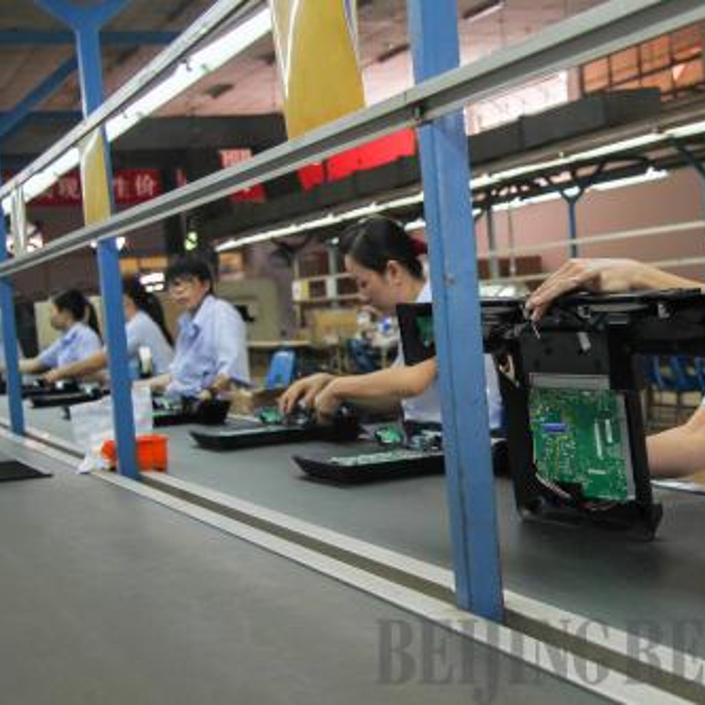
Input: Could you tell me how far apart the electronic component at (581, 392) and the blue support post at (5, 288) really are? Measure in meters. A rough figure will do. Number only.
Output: 2.9
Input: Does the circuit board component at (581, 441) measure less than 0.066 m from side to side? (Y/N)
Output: N.
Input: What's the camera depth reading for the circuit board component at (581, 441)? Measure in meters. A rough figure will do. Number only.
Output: 2.1
